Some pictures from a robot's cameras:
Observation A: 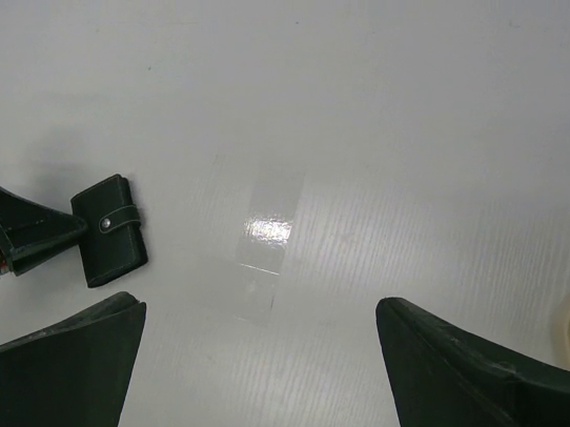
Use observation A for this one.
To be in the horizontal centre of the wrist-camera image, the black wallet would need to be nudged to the right.
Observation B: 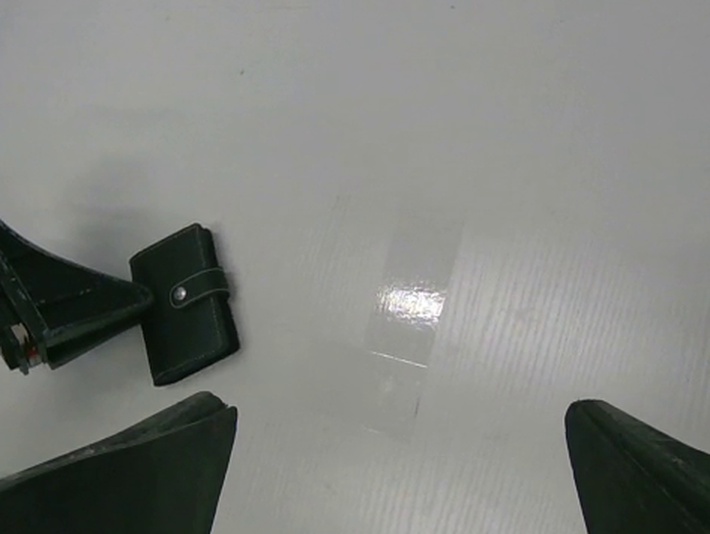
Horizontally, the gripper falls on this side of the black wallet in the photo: right
